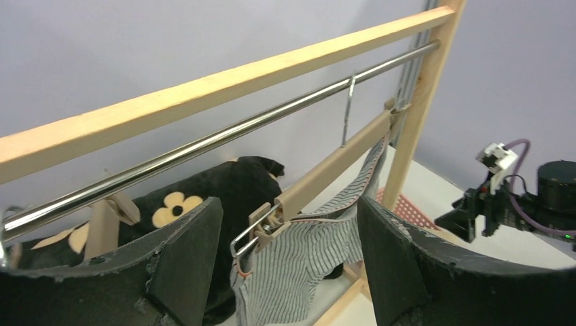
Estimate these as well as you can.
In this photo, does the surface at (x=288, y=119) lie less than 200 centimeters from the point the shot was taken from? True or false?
true

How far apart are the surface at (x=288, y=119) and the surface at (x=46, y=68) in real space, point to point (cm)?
53.7 centimeters

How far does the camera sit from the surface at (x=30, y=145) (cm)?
13.3 centimeters

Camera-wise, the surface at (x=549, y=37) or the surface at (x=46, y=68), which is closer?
the surface at (x=46, y=68)

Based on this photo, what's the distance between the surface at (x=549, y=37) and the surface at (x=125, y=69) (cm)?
92.9 centimeters

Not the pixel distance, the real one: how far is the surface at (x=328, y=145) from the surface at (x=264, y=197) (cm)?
41.9 centimeters

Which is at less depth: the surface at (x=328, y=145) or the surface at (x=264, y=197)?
the surface at (x=264, y=197)

